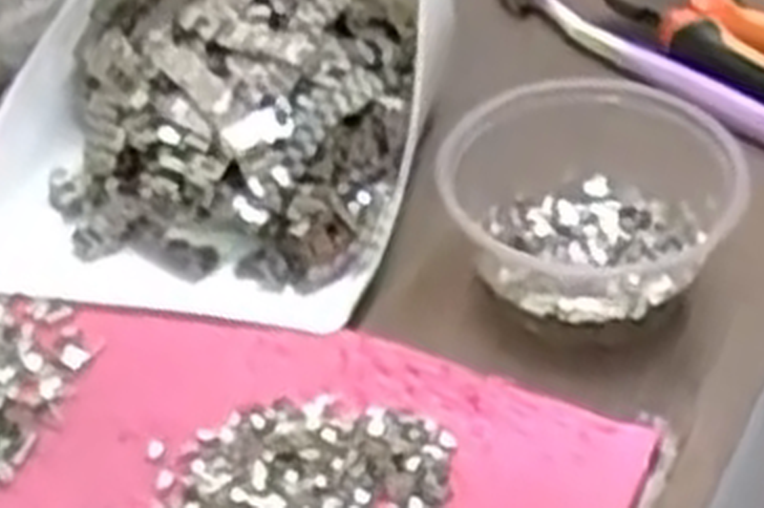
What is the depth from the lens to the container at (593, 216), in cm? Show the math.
Edges: (438, 194), (751, 194)
Real span across the line of sight ≈ 11.6 cm
Apparent span = 751 − 438 = 313 px
Focal length ≈ 1420 px
Distance = focal length × real span ÷ apparent span = 1420 × 11.6 ÷ 313 = 52.6 cm
